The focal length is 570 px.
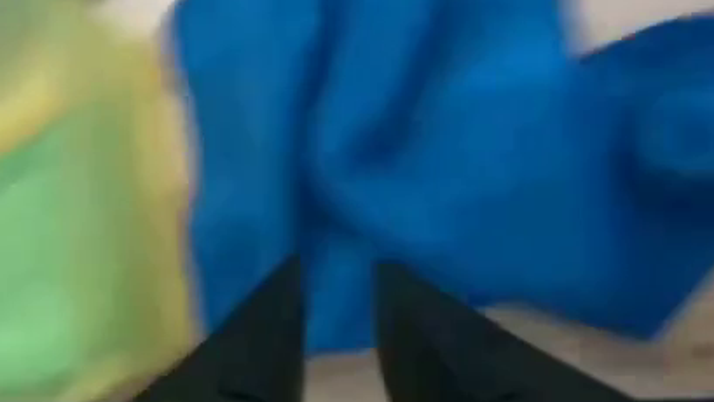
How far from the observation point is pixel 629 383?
7.34 inches

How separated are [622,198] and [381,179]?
7.4cm

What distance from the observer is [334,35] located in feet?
0.729

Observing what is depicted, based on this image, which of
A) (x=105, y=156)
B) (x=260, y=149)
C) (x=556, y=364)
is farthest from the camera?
(x=105, y=156)

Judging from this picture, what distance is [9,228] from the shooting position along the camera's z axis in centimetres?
31.0

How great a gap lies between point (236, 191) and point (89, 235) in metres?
0.098

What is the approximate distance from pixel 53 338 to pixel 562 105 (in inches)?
9.99

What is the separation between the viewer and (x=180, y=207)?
0.273 metres

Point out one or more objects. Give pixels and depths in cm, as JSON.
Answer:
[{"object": "blue towel", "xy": [475, 170], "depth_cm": 18.6}]

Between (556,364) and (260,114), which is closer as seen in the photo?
(556,364)

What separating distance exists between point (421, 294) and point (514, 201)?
3.84 inches

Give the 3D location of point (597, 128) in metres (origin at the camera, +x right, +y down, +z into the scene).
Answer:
(0.073, -0.022, 0.182)

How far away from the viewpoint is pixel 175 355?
10.53 inches

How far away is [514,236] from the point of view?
0.178 meters

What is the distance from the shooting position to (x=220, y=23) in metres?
0.252

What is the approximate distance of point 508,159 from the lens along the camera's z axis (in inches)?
7.17

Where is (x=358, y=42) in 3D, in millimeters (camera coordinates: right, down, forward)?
(0, -60, 214)

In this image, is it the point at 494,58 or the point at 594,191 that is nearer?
the point at 594,191
